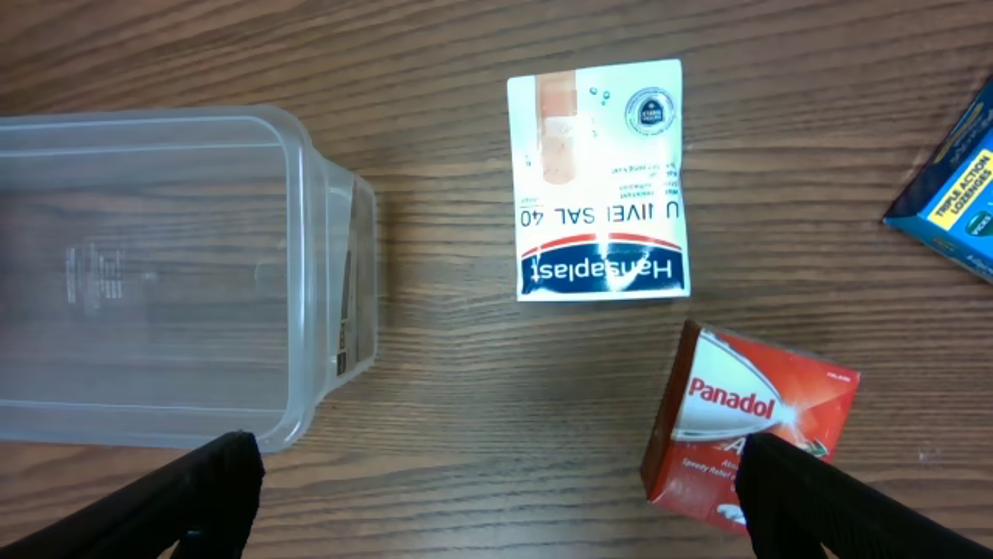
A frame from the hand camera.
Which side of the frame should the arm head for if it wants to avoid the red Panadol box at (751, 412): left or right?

Left

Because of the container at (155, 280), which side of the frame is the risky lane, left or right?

Left

